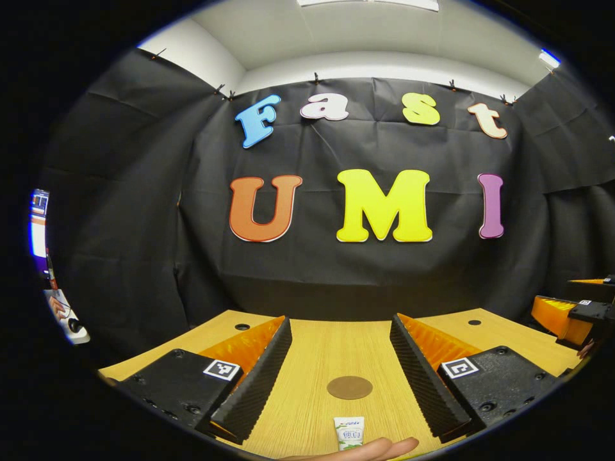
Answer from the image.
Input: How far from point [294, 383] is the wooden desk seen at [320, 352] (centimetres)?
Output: I get 15.2 cm.
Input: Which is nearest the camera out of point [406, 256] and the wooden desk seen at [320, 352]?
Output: The nearer one is the wooden desk seen at [320, 352].
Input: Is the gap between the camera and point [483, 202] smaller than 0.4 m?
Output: no
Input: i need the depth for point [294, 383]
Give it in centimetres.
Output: Somewhere near 30.7 cm.
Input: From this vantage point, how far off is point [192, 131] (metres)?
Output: It's about 0.726 m away.
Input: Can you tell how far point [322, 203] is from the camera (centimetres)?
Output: Around 70.4 cm.
